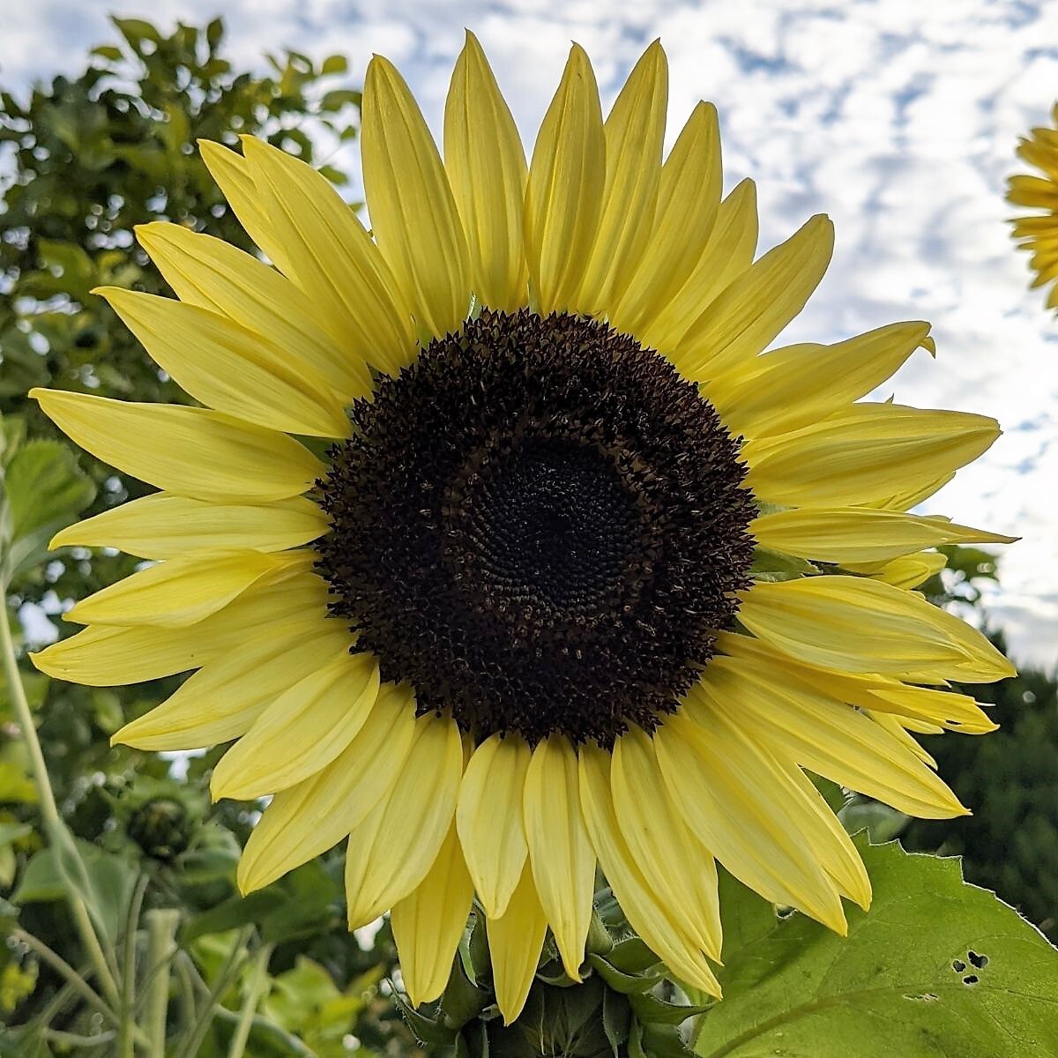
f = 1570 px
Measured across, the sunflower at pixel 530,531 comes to 17.1 cm.
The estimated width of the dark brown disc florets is 7.2 cm.
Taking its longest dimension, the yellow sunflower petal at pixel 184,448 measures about 4.8 cm.
